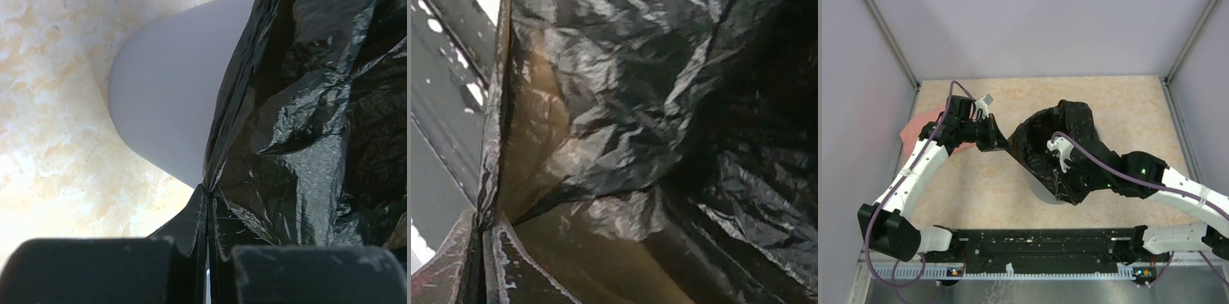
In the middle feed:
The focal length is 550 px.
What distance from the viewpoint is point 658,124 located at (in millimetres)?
199

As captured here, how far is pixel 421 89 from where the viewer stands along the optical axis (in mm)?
401

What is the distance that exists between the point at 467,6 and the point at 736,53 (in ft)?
0.836

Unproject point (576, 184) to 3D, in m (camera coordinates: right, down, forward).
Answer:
(-0.014, 0.011, 0.193)

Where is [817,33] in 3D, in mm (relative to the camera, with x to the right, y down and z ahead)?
(105, -64, 316)

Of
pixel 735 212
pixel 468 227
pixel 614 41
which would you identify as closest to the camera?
pixel 468 227

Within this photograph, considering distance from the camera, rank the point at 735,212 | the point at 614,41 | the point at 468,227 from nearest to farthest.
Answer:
the point at 468,227 < the point at 614,41 < the point at 735,212

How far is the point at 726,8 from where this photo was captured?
0.188 metres

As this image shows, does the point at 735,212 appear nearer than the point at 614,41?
No

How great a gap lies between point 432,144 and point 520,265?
33.0cm

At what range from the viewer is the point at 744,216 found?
11.11 inches

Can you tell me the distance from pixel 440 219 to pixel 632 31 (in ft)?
0.921

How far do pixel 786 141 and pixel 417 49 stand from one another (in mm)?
264

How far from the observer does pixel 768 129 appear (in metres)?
0.312

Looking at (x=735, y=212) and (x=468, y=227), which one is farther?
(x=735, y=212)

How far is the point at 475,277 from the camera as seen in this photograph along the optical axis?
0.099 metres

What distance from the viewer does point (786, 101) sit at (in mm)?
322

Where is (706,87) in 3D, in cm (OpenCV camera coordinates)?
(3.1, -2.3, 19.9)

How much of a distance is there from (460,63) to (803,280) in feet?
0.873

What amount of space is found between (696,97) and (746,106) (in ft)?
0.421

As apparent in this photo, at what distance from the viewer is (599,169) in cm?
19.5

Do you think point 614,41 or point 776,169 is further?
point 776,169

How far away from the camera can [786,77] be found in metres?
0.322
